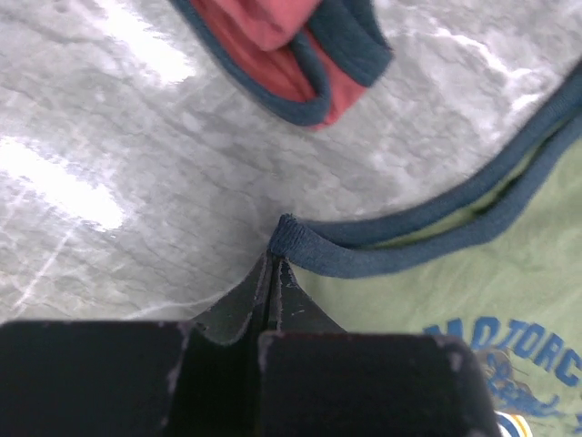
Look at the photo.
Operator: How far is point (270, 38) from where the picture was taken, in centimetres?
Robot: 12.2
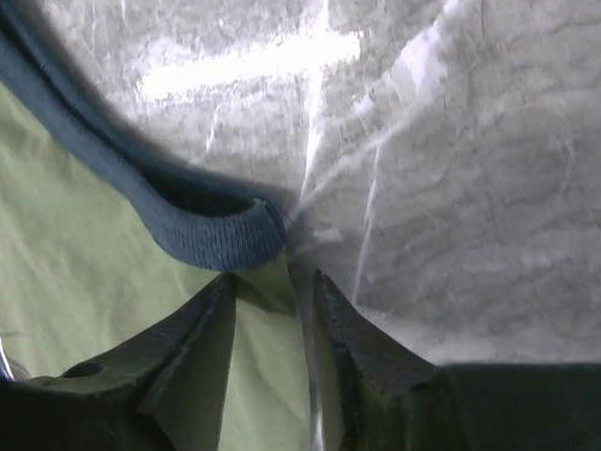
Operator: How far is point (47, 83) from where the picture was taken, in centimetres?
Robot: 15.6
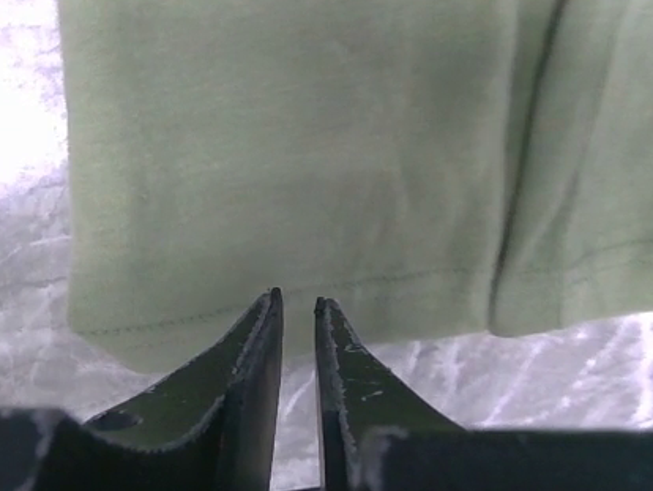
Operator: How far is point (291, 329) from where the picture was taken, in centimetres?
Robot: 17.8
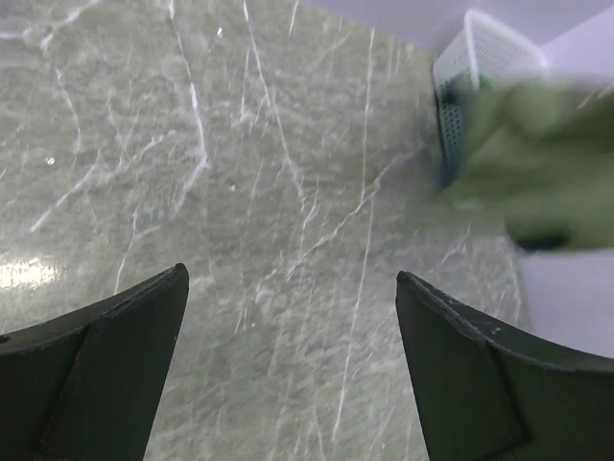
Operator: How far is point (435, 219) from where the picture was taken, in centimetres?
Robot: 62.5
